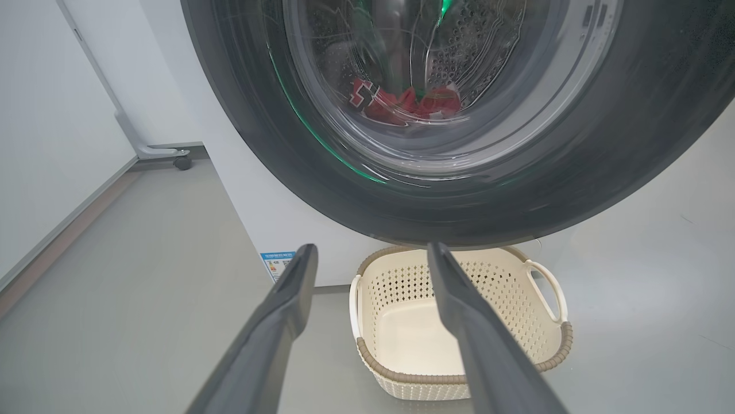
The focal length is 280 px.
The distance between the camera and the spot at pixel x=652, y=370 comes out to 46.9 centimetres.
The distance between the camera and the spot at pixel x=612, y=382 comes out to 45.3 centimetres.
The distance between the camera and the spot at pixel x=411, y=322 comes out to 49.7 centimetres.
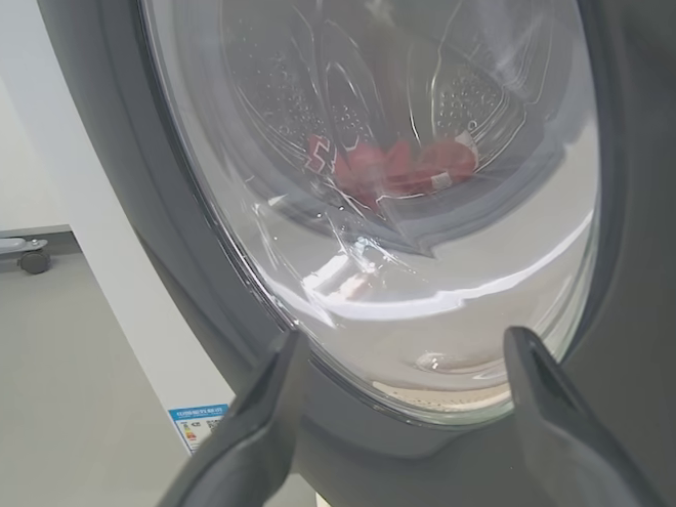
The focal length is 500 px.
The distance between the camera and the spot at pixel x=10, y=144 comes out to 96.6 centimetres.
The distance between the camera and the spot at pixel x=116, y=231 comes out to 43.1 centimetres.
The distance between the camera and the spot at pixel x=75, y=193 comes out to 41.1 centimetres.
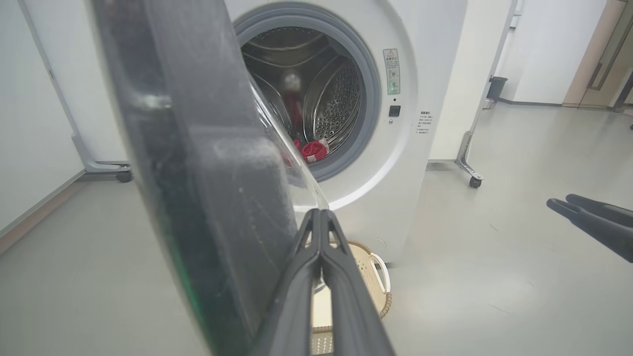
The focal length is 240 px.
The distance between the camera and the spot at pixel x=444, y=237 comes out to 88.9 centimetres.
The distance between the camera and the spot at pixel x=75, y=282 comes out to 52.6 centimetres.
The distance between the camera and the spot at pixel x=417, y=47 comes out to 37.5 centimetres.
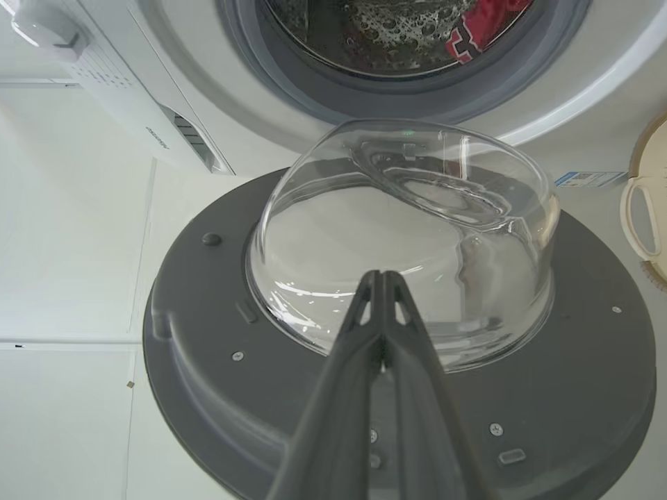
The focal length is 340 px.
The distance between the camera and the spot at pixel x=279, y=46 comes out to 32.7 centimetres.
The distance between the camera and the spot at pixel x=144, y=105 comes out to 40.6 centimetres.
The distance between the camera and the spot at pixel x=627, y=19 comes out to 25.7 centimetres.
